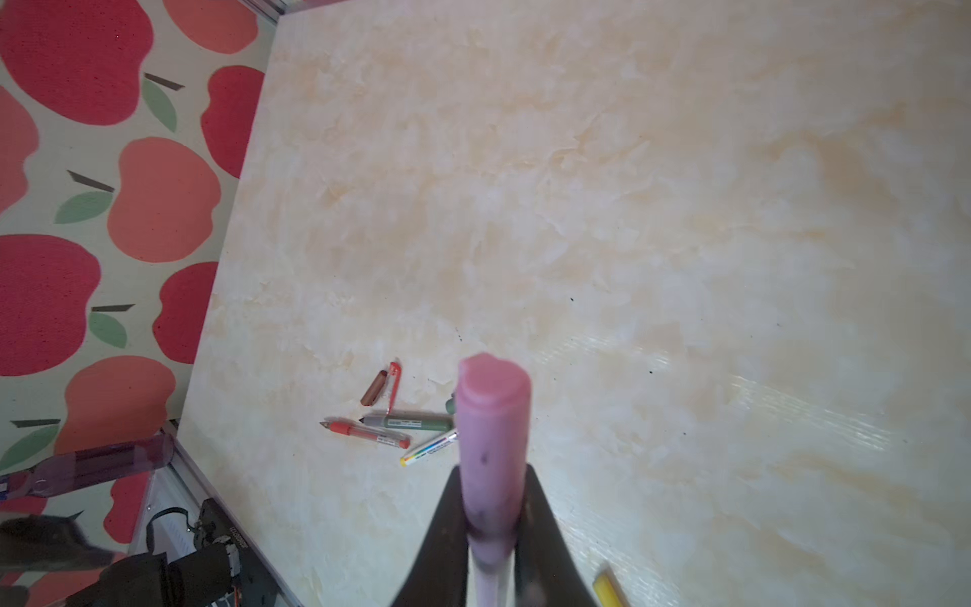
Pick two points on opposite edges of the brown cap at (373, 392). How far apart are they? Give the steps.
True size ≈ 4.5 cm
Endpoints: (364, 406), (387, 371)
Size in the image = √((387 - 364)² + (406 - 371)²) = 42 px
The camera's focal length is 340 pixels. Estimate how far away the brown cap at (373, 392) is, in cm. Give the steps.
Depth = focal length × true size / size in the image = 340 × 4.5 / 42 = 36.4 cm
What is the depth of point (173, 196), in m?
0.564
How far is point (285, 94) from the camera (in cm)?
53.9
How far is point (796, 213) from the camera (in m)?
0.216
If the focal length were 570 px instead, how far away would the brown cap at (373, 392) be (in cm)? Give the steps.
Depth = focal length × true size / size in the image = 570 × 4.5 / 42 = 61.1 cm
